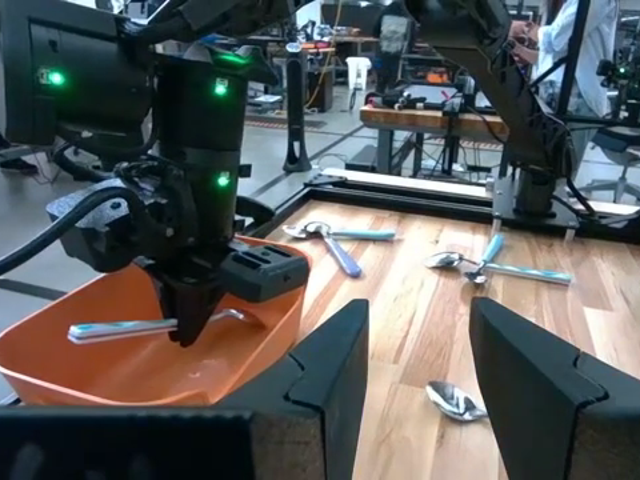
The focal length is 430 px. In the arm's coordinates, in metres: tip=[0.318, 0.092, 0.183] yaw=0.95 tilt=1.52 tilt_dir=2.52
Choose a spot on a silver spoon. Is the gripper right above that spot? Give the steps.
Silver spoon: pixel (452, 400)
Going straight down, the gripper lands: below the image
Error right in the image ~ 0.048 m
Error up in the image ~ 0.167 m
Image right, in the arm's axes = (cos(yaw), sin(yaw)) = (cos(0.95), sin(0.95)) = (0.582, 0.813)
Image up, in the arm's axes = (-sin(yaw), cos(yaw)) = (-0.813, 0.582)
Move = error right * image right + error up * image up = 0.048 * (0.582, 0.813) + 0.167 * (-0.813, 0.582) = (-0.108, 0.136) m
Target = tip + move = (0.318, 0.092) + (-0.108, 0.136) = (0.210, 0.228) m
Length of the move = sqrt((-0.108)**2 + 0.136**2) = 0.174 m
Lined up (within 0.02 m)? 0.174 >= 0.02, so no
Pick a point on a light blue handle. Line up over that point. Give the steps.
Light blue handle: pixel (346, 260)
Going straight down, the gripper lands: below the image
Error right in the image ~ -0.054 m
Error up in the image ~ 0.394 m
Image right, in the arm's axes = (cos(yaw), sin(yaw)) = (cos(0.95), sin(0.95)) = (0.582, 0.813)
Image up, in the arm's axes = (-sin(yaw), cos(yaw)) = (-0.813, 0.582)
Move = error right * image right + error up * image up = -0.054 * (0.582, 0.813) + 0.394 * (-0.813, 0.582) = (-0.352, 0.185) m
Target = tip + move = (0.318, 0.092) + (-0.352, 0.185) = (-0.034, 0.277) m
Length of the move = sqrt((-0.352)**2 + 0.185**2) = 0.398 m
Lined up before the move (within 0.02 m)? 0.398 >= 0.02, so no
